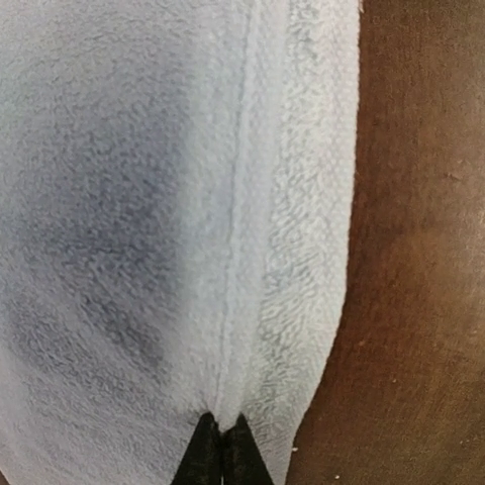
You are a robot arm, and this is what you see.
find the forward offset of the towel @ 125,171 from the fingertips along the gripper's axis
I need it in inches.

0.5 inches or so.

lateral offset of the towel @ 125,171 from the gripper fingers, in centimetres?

That's 2.2 centimetres left.

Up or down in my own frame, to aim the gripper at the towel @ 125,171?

Move up.

